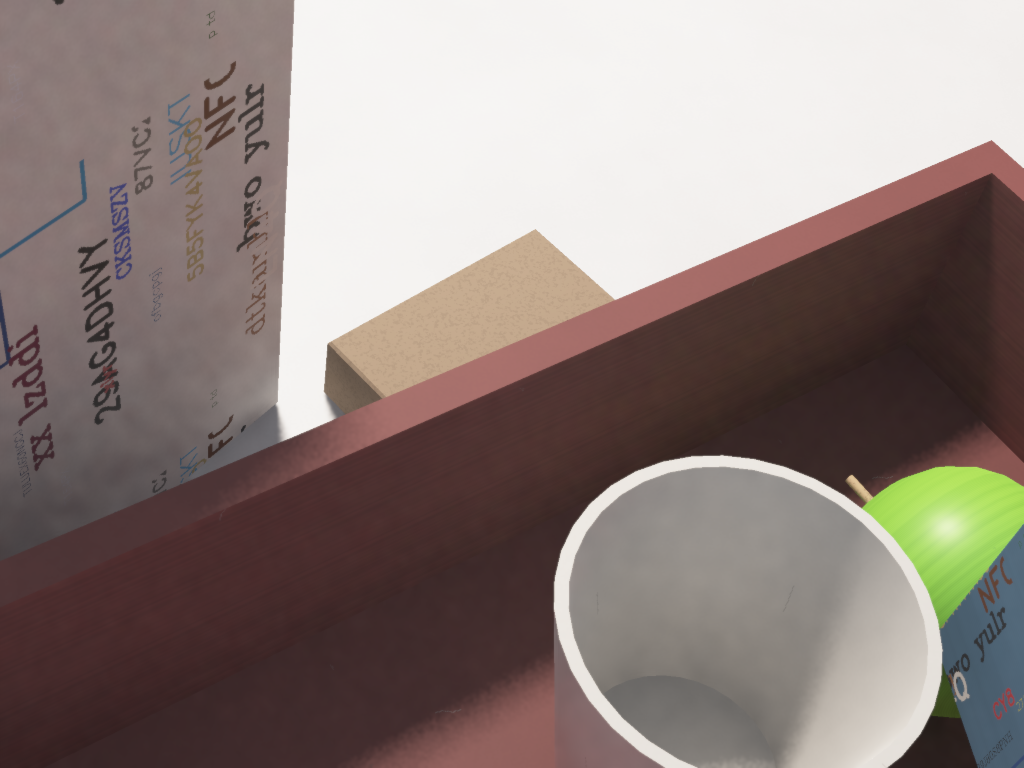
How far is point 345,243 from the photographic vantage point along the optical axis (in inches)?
19.27

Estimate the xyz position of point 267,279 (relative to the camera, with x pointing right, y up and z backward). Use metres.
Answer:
(-0.061, 0.026, -0.401)

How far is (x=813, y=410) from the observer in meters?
0.469

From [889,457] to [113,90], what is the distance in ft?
0.831

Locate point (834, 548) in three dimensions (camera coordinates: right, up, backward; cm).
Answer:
(7.2, -3.7, -35.7)

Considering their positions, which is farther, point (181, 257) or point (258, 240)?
point (258, 240)

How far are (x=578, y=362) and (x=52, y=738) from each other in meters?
0.147

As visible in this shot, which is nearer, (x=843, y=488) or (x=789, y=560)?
(x=789, y=560)

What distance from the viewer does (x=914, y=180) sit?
0.429 m

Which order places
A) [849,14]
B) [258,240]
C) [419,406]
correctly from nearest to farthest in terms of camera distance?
[419,406]
[258,240]
[849,14]

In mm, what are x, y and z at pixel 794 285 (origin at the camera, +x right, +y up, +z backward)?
(73, 26, -415)

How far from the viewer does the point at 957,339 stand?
1.546 ft

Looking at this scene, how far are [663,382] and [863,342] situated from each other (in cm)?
8.8

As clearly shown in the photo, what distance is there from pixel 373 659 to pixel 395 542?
0.032m

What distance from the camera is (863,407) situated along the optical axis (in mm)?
472

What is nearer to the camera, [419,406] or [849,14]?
[419,406]

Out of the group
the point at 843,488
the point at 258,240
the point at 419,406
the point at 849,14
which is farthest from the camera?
the point at 849,14

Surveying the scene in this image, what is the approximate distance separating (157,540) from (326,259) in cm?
17.3

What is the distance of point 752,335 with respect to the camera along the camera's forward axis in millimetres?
422

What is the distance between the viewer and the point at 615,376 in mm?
393

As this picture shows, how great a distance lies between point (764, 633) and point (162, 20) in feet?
0.644

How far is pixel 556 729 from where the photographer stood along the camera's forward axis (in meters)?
0.358

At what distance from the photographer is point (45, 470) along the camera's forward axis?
364 mm
